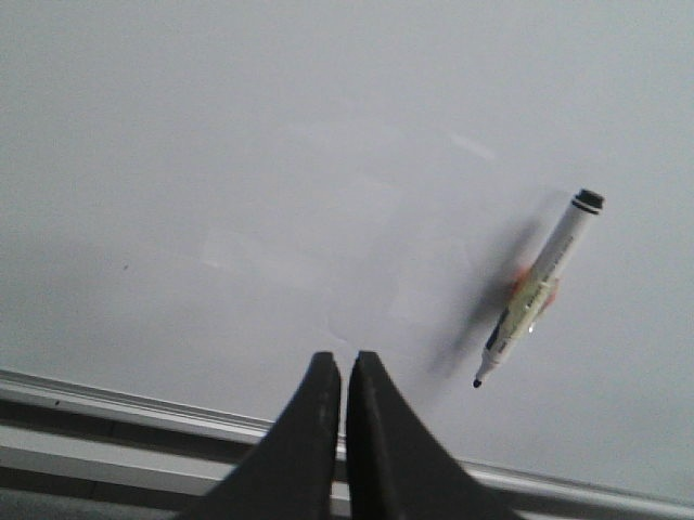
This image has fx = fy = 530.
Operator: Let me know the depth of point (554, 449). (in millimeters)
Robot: 391
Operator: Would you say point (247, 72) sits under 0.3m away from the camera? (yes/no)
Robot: Yes.
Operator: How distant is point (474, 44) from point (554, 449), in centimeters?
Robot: 29.6
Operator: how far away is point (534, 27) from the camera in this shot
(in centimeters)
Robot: 24.7
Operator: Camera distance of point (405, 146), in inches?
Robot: 10.4
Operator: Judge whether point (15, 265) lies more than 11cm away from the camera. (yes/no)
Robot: Yes.
